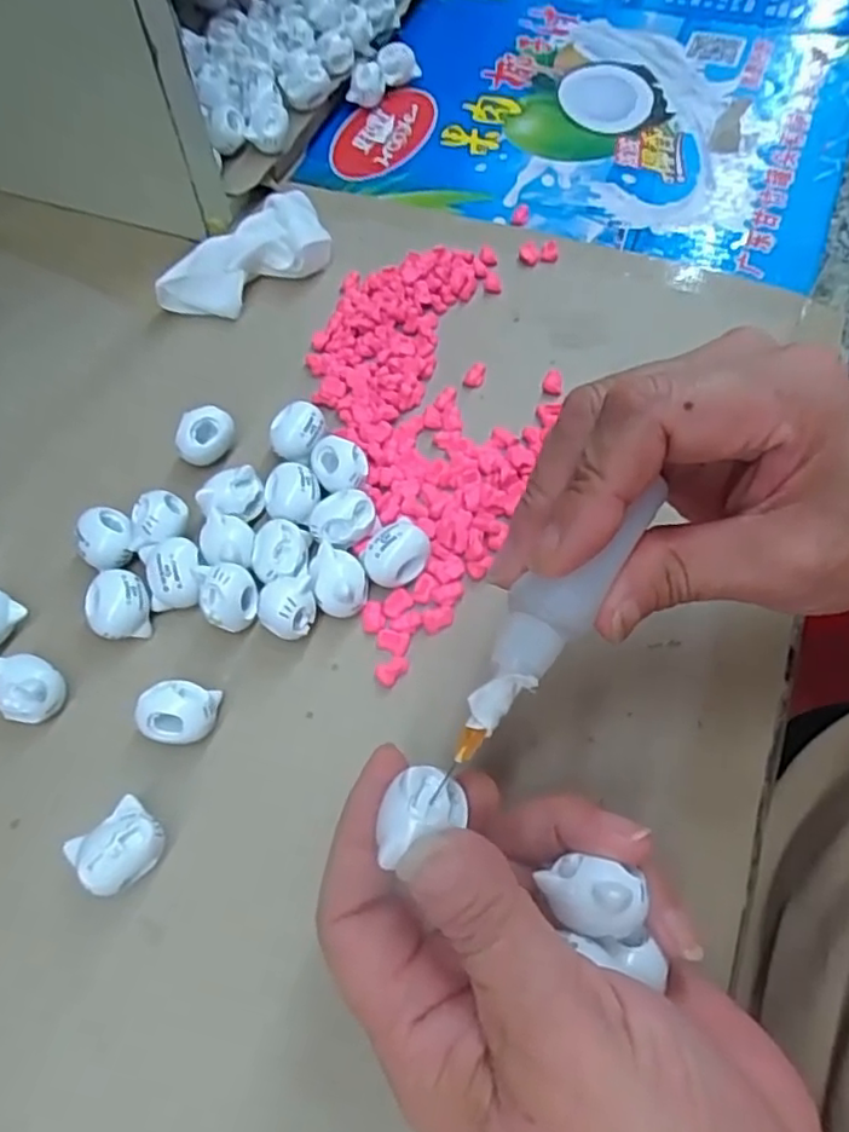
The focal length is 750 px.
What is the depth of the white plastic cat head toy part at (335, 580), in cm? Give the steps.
Edges: (328, 543), (328, 616)
Physical span ≈ 2.7 cm
Apparent span = 616 - 543 = 73 px
Distance from the camera = focal length * physical span / apparent span = 750 * 2.7 / 73 = 27.7 cm
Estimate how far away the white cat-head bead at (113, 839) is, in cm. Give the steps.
Edges: (78, 881), (156, 820)
Physical span ≈ 3.1 cm
Apparent span = sqrt((156 - 78)^2 + (881 - 820)^2) = 99 px
Distance from the camera = focal length * physical span / apparent span = 750 * 3.1 / 99 = 23.5 cm
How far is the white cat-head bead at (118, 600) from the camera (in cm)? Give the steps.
Edges: (117, 568), (117, 640)
Physical span ≈ 2.7 cm
Apparent span = 640 - 568 = 72 px
Distance from the camera = focal length * physical span / apparent span = 750 * 2.7 / 72 = 28.1 cm
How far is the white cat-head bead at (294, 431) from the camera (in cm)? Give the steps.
Edges: (297, 400), (297, 461)
Physical span ≈ 2.6 cm
Apparent span = 461 - 400 = 61 px
Distance from the camera = focal length * physical span / apparent span = 750 * 2.6 / 61 = 32.0 cm
